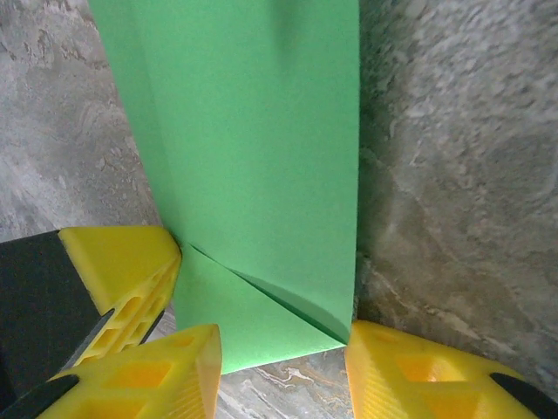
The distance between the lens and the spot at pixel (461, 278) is 6.8 centimeters.
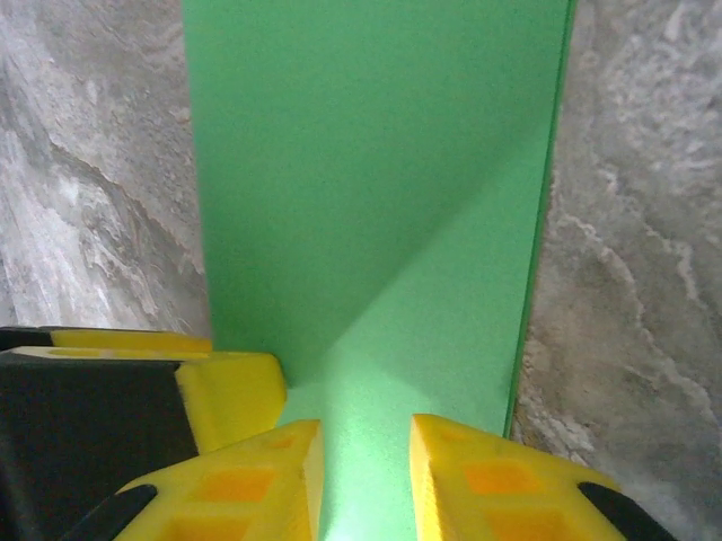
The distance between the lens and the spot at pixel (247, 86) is 11.8 centimeters.
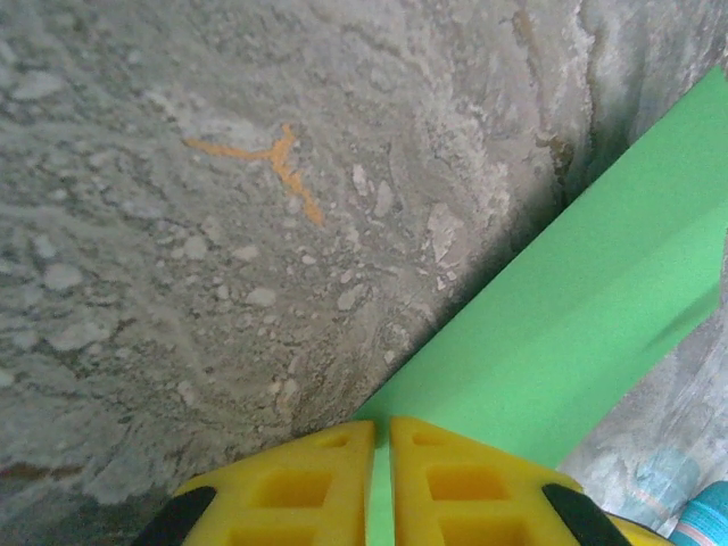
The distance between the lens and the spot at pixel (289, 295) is 6.8 centimeters.
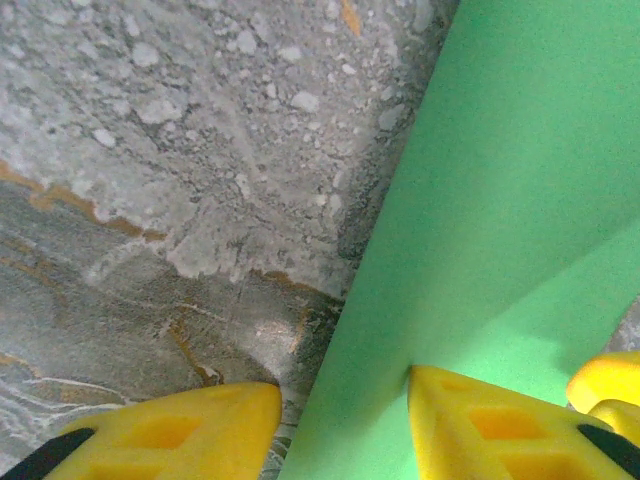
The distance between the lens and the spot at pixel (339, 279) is 8.0 centimeters.
